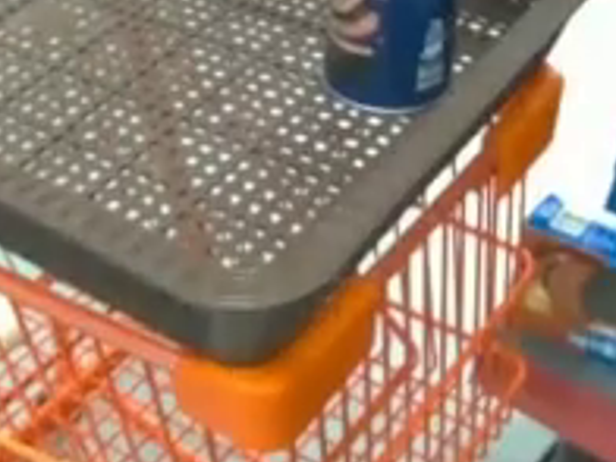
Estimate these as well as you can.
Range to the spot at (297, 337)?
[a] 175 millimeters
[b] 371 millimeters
b
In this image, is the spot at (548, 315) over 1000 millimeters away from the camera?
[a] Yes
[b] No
b
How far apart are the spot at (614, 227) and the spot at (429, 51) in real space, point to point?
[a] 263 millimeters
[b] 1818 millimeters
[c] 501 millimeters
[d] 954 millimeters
a
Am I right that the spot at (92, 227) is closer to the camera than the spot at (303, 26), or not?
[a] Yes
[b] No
a
